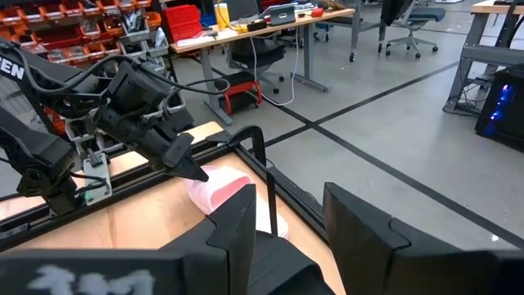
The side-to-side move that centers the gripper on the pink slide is 11 cm to the left.
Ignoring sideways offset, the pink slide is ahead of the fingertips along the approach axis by 33 cm.
